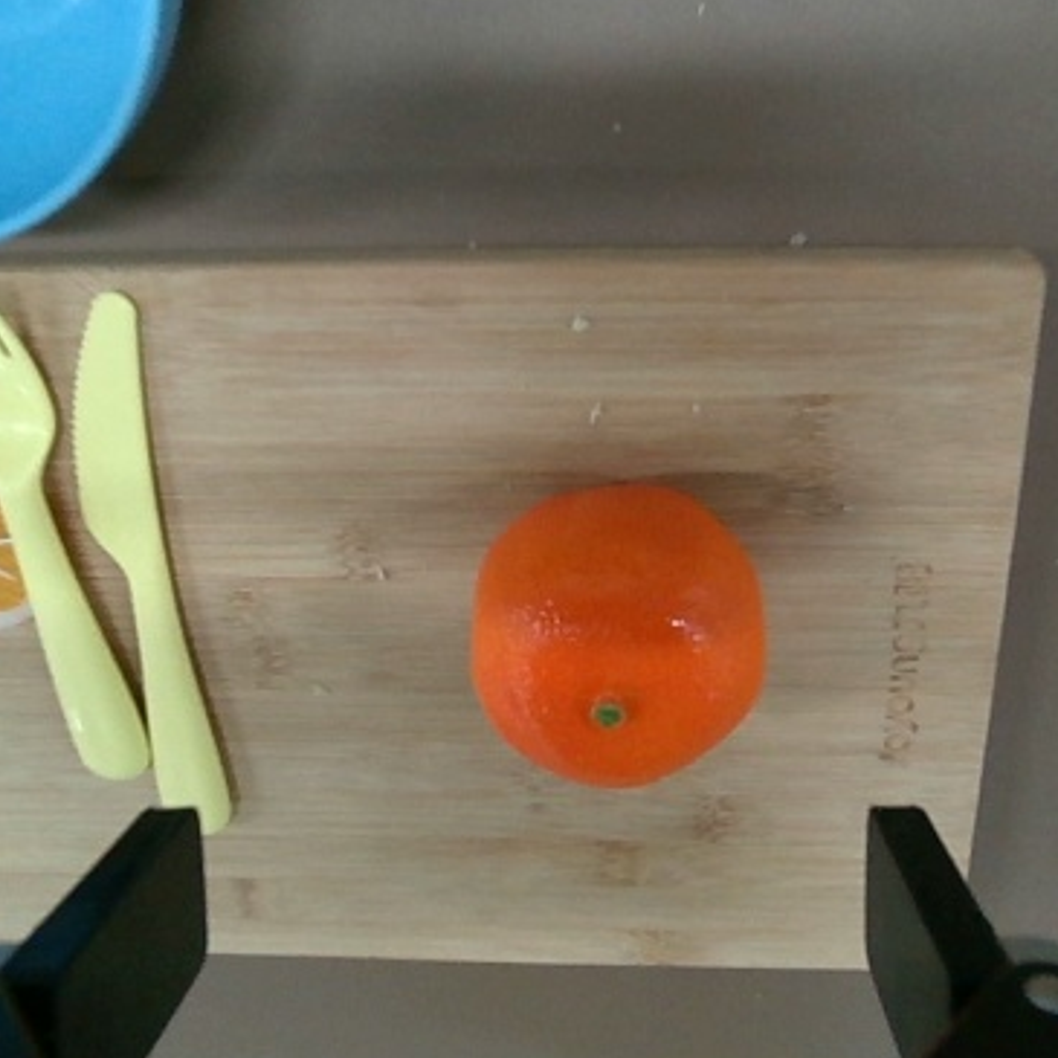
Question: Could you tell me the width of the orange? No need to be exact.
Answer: 7 centimetres

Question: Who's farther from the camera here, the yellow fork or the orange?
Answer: the yellow fork

